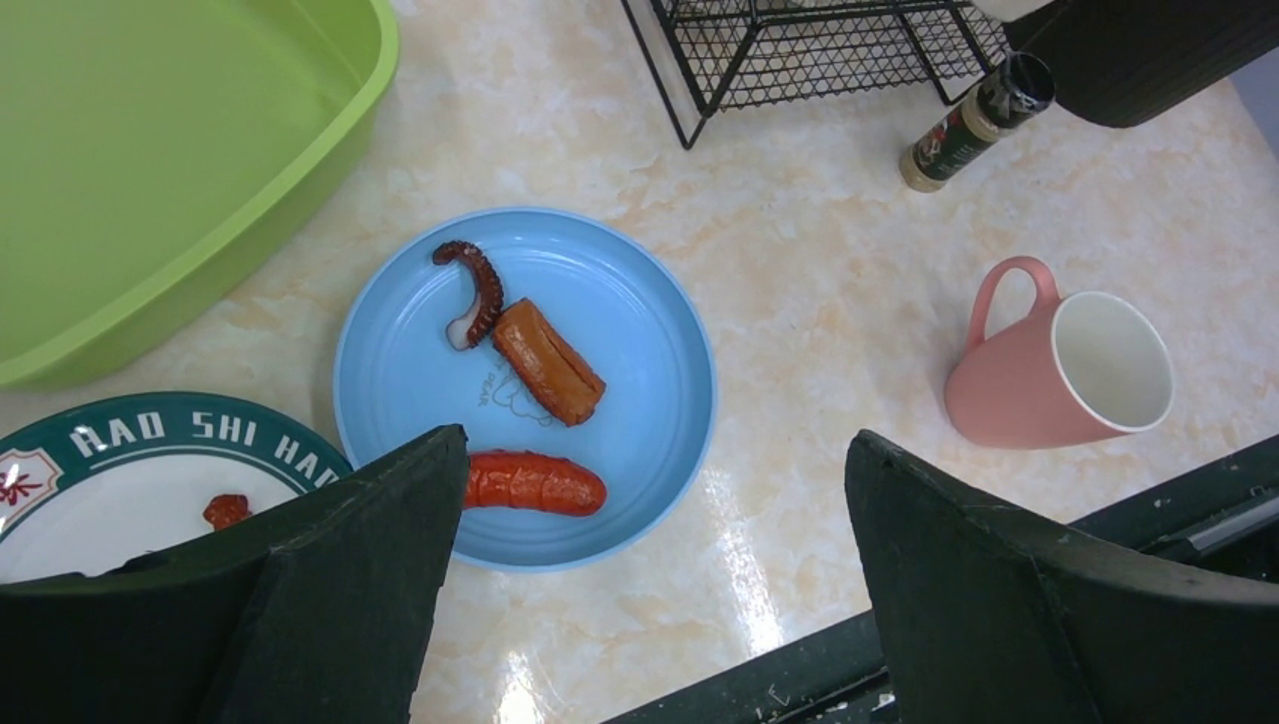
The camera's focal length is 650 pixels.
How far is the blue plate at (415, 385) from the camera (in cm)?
34.4
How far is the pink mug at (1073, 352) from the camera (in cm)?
37.0
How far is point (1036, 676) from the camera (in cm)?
7.5
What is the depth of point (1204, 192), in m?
0.58
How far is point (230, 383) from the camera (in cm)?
32.8
